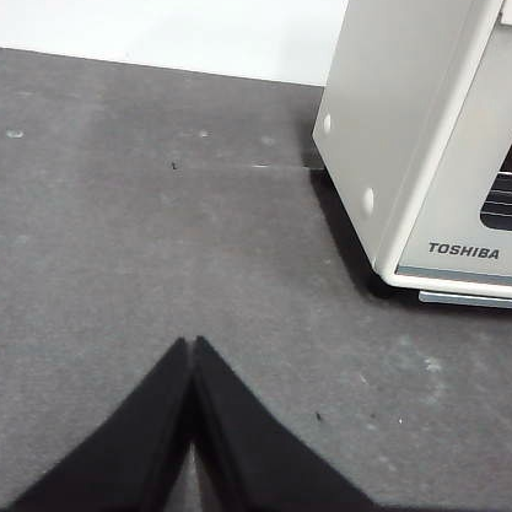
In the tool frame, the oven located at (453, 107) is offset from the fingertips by 12.5 cm right, 2.7 cm up and 16.6 cm forward.
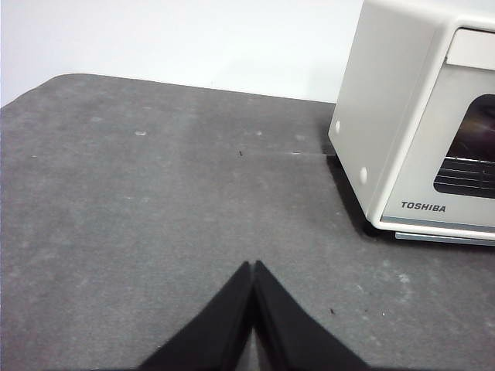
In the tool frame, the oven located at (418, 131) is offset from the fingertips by 12.8 cm right, 1.4 cm up and 16.9 cm forward.
